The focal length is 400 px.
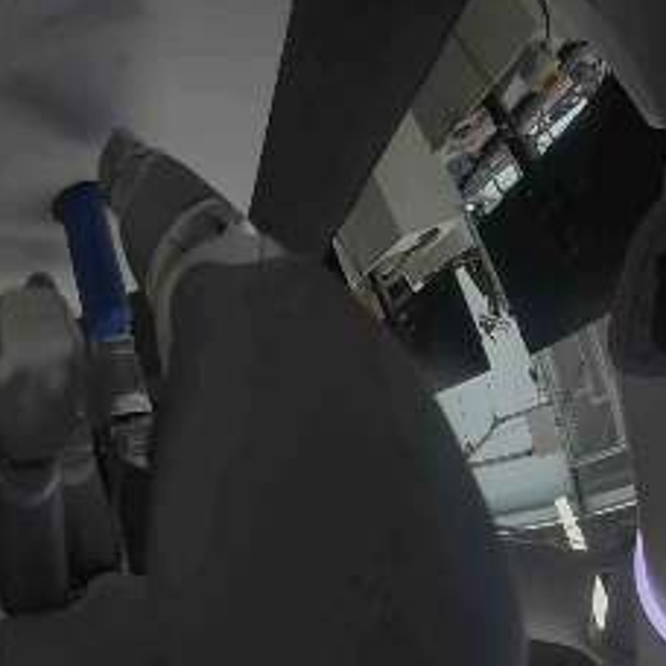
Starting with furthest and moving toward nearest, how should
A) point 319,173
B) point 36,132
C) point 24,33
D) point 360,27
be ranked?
1. point 319,173
2. point 360,27
3. point 36,132
4. point 24,33

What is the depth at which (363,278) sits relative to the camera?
170.0cm

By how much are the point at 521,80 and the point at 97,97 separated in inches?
44.60

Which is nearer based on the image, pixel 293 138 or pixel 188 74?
pixel 188 74

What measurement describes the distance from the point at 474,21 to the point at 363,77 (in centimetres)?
92.1

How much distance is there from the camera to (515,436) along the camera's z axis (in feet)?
11.89

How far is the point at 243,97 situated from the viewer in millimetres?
138

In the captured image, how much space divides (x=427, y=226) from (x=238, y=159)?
1.54 meters

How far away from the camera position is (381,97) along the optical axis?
20.1cm

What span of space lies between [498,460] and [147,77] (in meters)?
4.20

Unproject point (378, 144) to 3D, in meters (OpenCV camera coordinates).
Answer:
(0.033, -0.095, 0.246)

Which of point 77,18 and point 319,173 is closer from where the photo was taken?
point 77,18

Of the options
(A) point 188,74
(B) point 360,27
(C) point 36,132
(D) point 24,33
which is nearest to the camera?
(D) point 24,33

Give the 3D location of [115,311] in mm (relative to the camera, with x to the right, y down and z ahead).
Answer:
(-65, -6, 106)

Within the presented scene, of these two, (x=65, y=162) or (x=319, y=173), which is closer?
(x=65, y=162)

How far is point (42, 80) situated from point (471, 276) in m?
3.65

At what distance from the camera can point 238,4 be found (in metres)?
0.10

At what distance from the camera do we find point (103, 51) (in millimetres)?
81

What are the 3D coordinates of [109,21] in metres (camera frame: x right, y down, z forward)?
(-0.051, -0.065, 0.076)

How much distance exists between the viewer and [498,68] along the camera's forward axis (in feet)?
2.88

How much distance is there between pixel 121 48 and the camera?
84 mm

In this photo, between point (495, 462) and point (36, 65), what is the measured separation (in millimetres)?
4260

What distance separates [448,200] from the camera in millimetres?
1745
